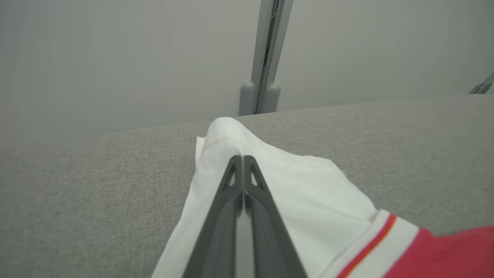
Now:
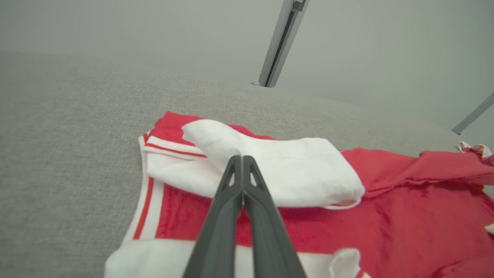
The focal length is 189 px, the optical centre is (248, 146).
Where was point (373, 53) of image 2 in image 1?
[381, 14]
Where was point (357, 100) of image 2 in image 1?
[364, 77]
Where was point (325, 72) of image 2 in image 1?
[323, 50]
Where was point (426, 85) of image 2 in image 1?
[441, 42]
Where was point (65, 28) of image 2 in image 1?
out of view
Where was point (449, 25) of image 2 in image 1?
out of view
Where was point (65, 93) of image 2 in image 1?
out of view
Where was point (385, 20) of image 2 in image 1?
out of view
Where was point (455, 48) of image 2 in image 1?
out of view
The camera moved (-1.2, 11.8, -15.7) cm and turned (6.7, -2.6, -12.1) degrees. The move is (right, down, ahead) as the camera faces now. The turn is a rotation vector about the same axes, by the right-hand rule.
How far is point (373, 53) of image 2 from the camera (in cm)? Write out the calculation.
Same point in image 1: (381, 14)
Lens distortion: too large to triangulate
Depth ≈ 62.3 cm
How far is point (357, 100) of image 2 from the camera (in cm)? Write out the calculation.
Same point in image 1: (364, 77)
Lens distortion: small
With the camera's turn undone = (364, 77) rotated by (-6.7, 2.6, 12.1) degrees = (382, 126)
Parallax in y = 126 − 100 = 26 px
Pixels from centre = 126 − 146 = -20 px
Depth = (focal length × move down − pixels from centre × move ahead) ÷ parallax = (189 × 11.8 − (-20) × (-15.7)) ÷ 26 = (2230.2 − 314) ÷ 26 = 1916.2 ÷ 26 = 73.7 cm
